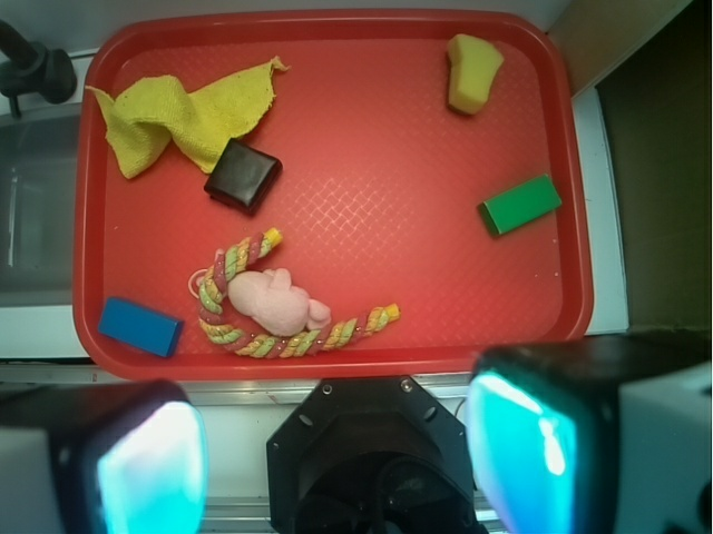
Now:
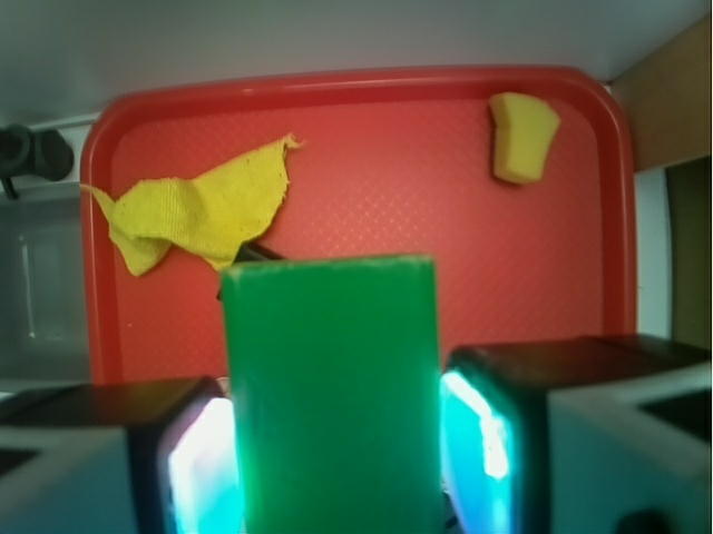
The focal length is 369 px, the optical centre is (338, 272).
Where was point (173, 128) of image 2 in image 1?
[172, 55]
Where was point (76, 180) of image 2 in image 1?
[78, 101]
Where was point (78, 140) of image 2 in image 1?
[83, 68]
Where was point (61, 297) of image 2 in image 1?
[51, 207]
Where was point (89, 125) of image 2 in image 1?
[94, 54]
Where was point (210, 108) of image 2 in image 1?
[206, 38]
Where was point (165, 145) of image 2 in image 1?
[164, 68]
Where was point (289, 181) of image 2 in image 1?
[274, 95]
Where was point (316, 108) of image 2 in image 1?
[299, 41]
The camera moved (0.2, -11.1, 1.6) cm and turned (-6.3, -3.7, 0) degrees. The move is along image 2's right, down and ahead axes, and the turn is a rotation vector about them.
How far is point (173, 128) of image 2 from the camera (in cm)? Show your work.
Same point in image 1: (172, 55)
Lens distortion: too large to triangulate
Depth ~ 27.7 cm
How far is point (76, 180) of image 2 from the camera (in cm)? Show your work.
Same point in image 1: (78, 101)
Lens distortion: too large to triangulate
Depth ~ 28.6 cm
